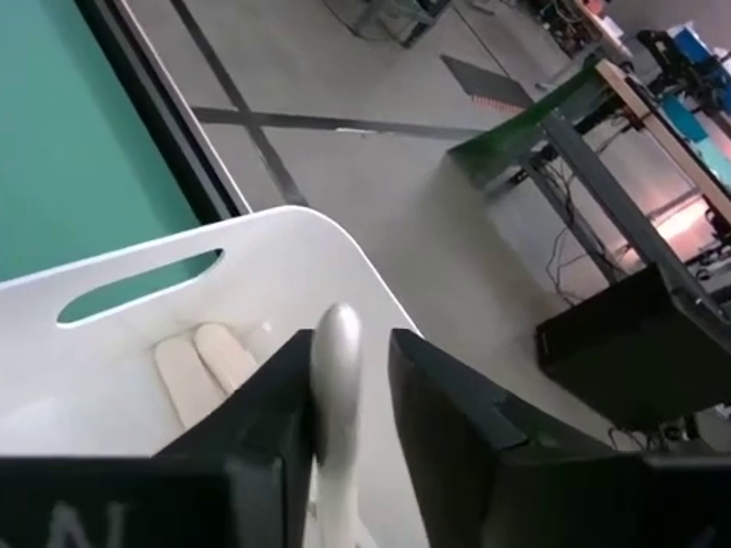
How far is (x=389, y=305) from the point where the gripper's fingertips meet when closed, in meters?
0.07

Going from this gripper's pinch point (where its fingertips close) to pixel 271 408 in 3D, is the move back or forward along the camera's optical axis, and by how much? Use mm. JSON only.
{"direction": "back", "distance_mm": 41}

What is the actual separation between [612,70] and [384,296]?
249.1 cm

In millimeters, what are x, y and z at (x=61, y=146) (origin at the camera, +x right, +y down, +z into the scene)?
(-140, -59, 215)

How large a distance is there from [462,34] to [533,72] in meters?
1.10

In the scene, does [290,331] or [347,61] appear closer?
[290,331]

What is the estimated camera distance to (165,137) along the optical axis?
249mm

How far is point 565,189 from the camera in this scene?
2746mm

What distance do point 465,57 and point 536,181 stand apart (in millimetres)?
1736

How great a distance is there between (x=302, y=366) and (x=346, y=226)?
5.661 ft

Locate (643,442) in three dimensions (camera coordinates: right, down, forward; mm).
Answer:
(1234, 752, 2330)

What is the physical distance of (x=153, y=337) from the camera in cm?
18.0

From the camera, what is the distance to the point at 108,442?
159mm

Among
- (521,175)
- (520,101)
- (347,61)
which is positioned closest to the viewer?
(347,61)

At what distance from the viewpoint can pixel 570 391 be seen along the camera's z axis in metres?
2.17

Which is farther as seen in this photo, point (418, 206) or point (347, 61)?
point (347, 61)

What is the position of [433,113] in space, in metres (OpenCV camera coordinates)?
(0.385, -0.933, 2.915)

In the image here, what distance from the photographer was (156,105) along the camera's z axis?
0.817 ft

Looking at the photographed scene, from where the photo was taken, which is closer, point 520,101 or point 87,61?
point 87,61

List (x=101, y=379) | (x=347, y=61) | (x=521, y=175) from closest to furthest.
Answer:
(x=101, y=379), (x=347, y=61), (x=521, y=175)

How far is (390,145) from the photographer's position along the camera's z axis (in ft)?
7.76

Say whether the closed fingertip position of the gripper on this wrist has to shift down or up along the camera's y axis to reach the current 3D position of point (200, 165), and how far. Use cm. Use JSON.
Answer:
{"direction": "up", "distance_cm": 7.4}

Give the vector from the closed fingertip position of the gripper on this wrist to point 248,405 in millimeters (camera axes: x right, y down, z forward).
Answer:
(-16, 1, -41)

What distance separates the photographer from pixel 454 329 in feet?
6.18

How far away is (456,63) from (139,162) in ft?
12.84

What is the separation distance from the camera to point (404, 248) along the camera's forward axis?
6.437ft

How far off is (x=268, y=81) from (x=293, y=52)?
1.213 ft
